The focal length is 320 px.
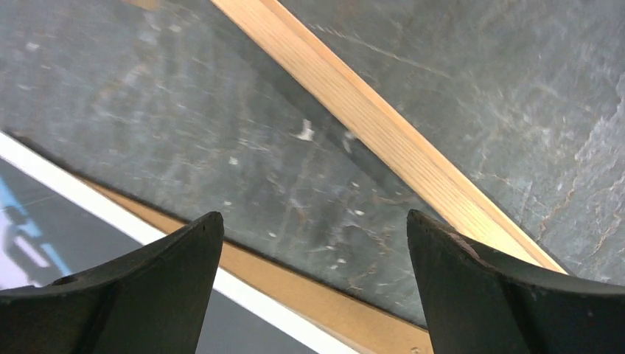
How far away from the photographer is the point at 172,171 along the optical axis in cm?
19.3

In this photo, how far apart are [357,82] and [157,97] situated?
116 mm

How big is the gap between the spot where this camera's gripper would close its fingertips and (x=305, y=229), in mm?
36

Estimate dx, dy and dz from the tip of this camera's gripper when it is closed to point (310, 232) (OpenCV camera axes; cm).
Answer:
(-0.2, 1.3, 3.4)

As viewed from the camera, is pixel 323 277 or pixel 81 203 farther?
pixel 81 203

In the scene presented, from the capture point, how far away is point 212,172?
0.615 feet

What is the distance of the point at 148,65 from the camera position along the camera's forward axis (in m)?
0.180

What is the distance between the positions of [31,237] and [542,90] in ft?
1.096

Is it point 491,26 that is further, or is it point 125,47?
point 125,47

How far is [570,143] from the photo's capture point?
0.477ft

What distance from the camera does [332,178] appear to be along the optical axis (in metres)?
0.173

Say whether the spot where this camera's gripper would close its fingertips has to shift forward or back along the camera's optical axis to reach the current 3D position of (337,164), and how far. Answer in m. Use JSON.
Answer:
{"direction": "forward", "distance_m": 0.021}

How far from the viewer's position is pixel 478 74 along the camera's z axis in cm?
14.7

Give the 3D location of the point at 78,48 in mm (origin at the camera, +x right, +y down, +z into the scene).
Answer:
(-142, -77, 187)

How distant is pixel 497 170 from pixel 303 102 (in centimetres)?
10.2

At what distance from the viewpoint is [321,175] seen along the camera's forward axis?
6.85 inches

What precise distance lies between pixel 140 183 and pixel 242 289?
0.093 metres

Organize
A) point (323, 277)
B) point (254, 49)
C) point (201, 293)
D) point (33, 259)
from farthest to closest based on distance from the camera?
1. point (33, 259)
2. point (323, 277)
3. point (254, 49)
4. point (201, 293)

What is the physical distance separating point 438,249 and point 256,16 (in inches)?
5.49

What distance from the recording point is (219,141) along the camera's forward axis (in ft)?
0.598

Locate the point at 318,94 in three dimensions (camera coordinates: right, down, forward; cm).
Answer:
(0.0, -4.3, 16.4)

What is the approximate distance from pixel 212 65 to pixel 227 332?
0.168 meters

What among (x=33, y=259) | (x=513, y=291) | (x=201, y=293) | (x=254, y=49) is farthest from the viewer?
(x=33, y=259)

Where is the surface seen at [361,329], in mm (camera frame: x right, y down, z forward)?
(26, 90, 189)

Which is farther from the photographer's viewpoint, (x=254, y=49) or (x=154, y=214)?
(x=154, y=214)

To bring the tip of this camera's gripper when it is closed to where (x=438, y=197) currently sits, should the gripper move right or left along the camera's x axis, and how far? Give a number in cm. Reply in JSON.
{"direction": "right", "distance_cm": 6.3}

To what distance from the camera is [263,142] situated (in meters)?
0.177
